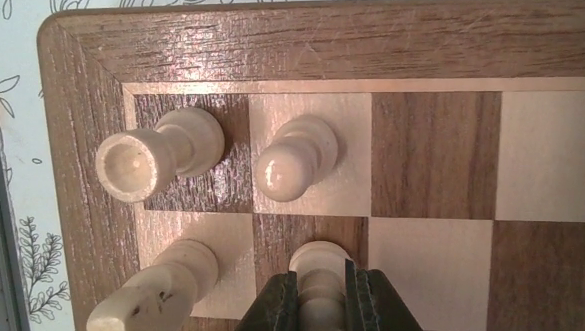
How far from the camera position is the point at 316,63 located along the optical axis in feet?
0.329

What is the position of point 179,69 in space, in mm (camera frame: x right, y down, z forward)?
(-28, -24, 107)

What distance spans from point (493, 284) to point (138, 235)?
94mm

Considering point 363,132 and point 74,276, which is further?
point 74,276

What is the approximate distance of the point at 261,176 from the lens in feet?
0.268

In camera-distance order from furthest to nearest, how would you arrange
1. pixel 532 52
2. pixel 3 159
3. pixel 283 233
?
pixel 3 159 > pixel 283 233 > pixel 532 52

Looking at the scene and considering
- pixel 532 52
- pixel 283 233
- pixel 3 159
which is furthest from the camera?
pixel 3 159

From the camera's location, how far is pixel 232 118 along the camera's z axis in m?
0.108

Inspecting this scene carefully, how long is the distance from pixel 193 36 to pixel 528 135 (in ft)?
0.271

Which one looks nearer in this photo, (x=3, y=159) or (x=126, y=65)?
(x=126, y=65)

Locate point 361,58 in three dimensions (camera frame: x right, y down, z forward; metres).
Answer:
(0.016, -0.025, 0.098)

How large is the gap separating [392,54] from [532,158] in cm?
4.0

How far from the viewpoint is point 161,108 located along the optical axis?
11.1cm

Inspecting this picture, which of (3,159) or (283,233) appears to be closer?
(283,233)

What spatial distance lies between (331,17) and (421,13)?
0.067 feet

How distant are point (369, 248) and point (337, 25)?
0.055 meters

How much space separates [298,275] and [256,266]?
21mm

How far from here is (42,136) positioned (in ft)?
0.482

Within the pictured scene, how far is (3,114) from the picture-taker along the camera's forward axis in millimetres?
148

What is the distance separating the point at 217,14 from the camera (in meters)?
0.102

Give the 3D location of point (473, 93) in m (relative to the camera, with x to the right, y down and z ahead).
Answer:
(0.041, -0.016, 0.095)

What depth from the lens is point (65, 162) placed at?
120mm

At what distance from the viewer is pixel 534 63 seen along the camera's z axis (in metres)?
0.091
